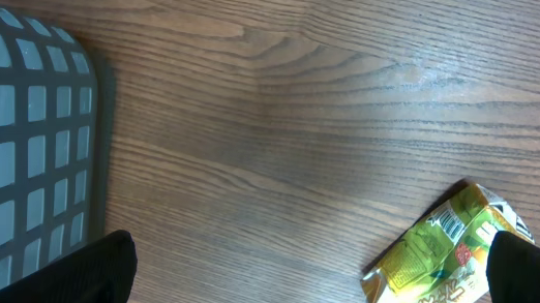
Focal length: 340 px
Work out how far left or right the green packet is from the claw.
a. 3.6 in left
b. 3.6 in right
b

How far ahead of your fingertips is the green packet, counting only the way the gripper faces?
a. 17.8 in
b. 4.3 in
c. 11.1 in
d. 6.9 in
b

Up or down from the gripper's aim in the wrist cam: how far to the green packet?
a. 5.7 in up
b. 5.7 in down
b

